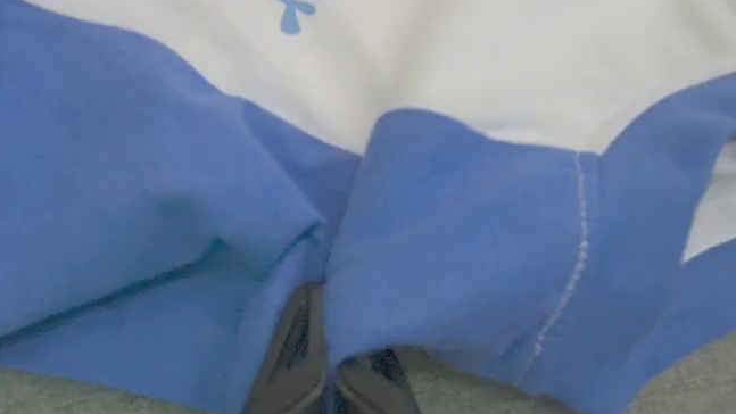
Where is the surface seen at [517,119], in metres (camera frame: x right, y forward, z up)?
(0.035, 0.141, 0.021)

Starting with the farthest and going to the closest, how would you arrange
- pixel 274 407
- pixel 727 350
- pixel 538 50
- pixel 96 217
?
pixel 538 50 → pixel 727 350 → pixel 96 217 → pixel 274 407

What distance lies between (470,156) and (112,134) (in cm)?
7.7

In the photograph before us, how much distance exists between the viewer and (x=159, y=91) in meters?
0.125

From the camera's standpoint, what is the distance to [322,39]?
15.4cm

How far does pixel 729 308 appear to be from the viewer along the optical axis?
0.137m

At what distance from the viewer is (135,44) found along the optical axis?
0.137 meters

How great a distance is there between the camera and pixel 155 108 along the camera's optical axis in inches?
4.81

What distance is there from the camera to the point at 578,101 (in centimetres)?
15.0

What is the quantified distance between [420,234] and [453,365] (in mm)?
27

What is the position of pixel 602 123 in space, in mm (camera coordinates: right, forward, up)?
(57, 146, 20)

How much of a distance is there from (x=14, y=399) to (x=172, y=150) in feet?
0.198

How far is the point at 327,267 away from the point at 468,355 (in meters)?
0.032

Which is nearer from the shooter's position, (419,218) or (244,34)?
(419,218)

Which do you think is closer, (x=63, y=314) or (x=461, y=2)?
(x=63, y=314)

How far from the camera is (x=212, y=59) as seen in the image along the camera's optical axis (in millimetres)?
147

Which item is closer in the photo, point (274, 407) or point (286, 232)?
point (274, 407)

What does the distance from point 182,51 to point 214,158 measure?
0.046m

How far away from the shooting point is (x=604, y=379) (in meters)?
0.116

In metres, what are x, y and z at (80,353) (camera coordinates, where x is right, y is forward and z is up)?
(-0.061, 0.110, -0.030)

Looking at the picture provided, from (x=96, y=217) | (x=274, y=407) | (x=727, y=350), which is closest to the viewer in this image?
(x=274, y=407)

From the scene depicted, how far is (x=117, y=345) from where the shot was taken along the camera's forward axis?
0.366ft
